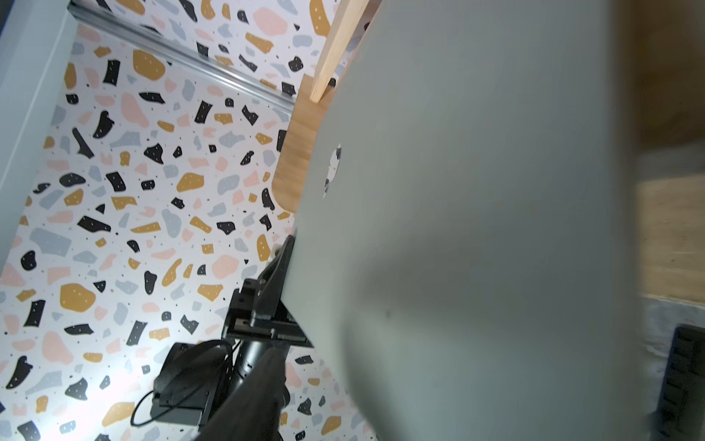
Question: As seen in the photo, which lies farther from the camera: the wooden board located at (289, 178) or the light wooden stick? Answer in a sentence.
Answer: My answer is the wooden board.

